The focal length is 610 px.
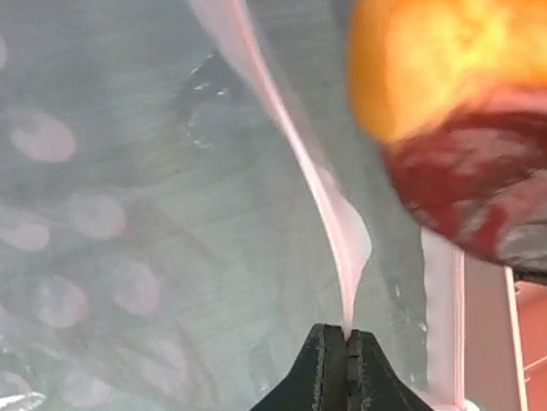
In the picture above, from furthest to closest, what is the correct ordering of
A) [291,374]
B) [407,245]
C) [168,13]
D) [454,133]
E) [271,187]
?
[407,245] → [271,187] → [168,13] → [454,133] → [291,374]

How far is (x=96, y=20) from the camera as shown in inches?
12.43

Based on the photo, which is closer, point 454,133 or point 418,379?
point 454,133

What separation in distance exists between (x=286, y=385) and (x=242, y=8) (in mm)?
272

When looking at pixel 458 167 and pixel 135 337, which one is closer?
pixel 458 167

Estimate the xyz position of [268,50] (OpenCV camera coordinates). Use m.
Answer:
(-0.002, -0.085, 0.345)

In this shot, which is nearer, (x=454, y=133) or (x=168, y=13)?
(x=454, y=133)

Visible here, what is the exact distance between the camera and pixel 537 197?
6.32 inches

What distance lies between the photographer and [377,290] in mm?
391

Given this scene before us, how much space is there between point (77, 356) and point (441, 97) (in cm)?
26.0

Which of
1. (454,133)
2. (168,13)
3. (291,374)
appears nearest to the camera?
(291,374)

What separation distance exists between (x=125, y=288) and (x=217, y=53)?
13.5 cm

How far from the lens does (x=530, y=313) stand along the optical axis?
417 mm

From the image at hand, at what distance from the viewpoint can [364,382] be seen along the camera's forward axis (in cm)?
10.1

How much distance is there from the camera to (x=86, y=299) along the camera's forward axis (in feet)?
1.086

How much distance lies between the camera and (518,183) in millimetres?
158

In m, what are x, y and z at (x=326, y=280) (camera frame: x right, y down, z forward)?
(0.033, 0.047, 0.377)

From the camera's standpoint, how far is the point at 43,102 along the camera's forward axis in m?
0.313

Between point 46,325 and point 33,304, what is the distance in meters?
0.013

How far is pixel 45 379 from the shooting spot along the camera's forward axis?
0.329m

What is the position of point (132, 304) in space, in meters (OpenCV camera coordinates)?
(-0.076, 0.054, 0.340)

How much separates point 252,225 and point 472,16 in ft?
0.755

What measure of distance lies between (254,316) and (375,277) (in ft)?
0.277
